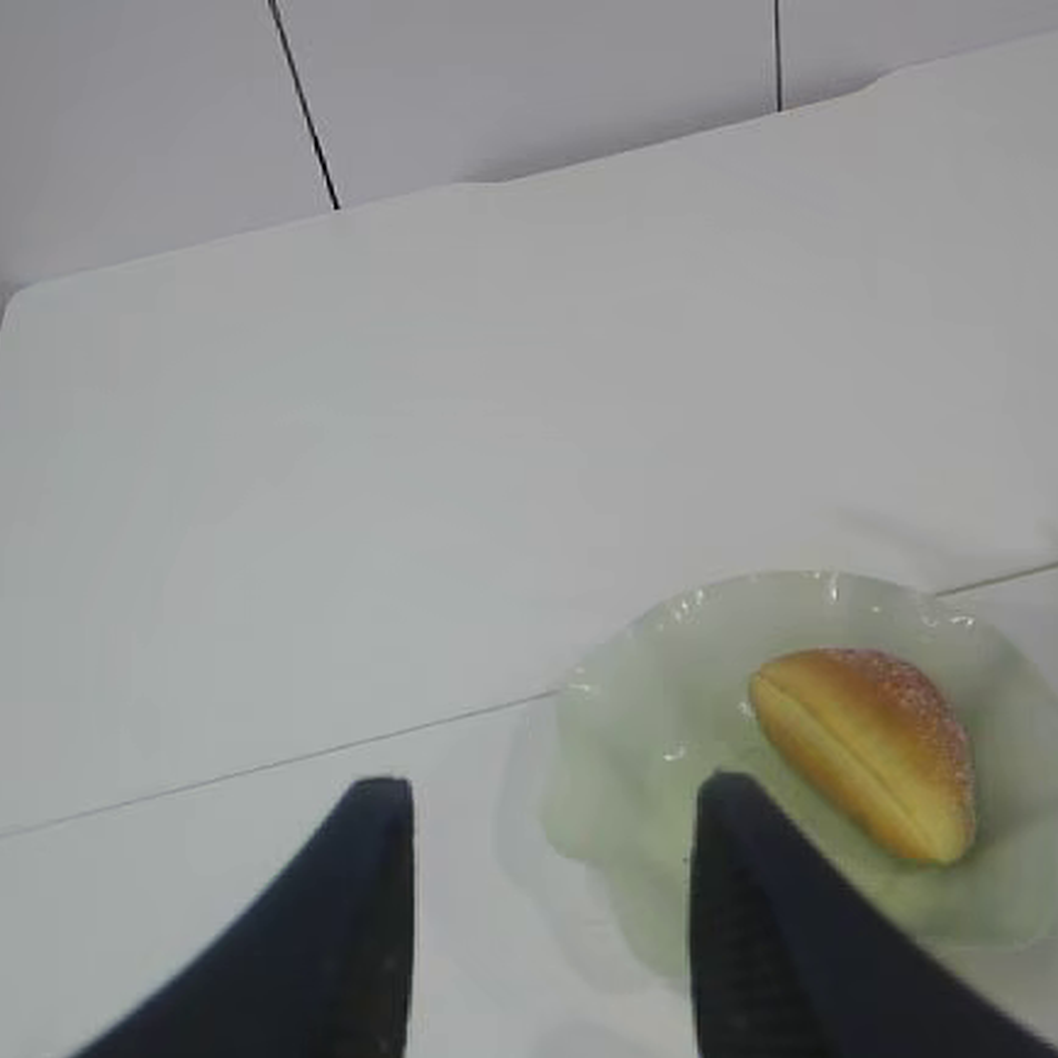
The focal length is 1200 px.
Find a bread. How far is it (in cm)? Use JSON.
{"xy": [859, 720], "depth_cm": 49.8}
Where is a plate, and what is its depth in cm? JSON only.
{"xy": [654, 713], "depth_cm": 56.3}
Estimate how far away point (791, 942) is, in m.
0.086
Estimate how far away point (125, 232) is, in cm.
102.7
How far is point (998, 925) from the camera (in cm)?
44.2
